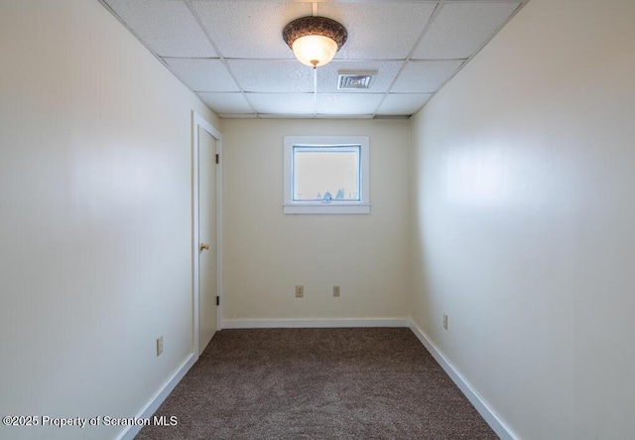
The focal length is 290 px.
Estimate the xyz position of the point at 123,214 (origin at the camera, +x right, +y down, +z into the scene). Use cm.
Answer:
(-107, -3, 161)

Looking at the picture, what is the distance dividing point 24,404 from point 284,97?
2.46 metres

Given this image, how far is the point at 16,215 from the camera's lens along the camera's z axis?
102 cm

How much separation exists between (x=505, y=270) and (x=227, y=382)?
2.07m

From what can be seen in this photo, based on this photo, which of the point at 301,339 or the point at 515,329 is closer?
the point at 515,329

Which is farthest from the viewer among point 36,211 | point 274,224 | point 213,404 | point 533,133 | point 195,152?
point 274,224

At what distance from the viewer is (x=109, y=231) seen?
1498 millimetres

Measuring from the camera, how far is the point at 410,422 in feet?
5.90

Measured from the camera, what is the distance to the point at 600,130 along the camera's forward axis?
1.06m

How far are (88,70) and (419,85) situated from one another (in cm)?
218

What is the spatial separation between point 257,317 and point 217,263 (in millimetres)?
745

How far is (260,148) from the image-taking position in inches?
127

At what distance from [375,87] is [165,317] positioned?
236 centimetres

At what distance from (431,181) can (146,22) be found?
2386 mm

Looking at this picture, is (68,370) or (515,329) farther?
(515,329)

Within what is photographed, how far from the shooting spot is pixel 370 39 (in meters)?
1.71

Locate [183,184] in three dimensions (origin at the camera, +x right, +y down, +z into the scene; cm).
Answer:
(-107, -28, 233)

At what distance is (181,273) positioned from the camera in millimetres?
2305

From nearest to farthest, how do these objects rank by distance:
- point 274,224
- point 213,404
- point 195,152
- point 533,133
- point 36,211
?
point 36,211 → point 533,133 → point 213,404 → point 195,152 → point 274,224

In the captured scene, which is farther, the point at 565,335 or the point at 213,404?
the point at 213,404

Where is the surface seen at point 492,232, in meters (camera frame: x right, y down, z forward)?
(1.04, 0.08, 1.74)

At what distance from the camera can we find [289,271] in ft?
10.7

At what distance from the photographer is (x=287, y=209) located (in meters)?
3.25
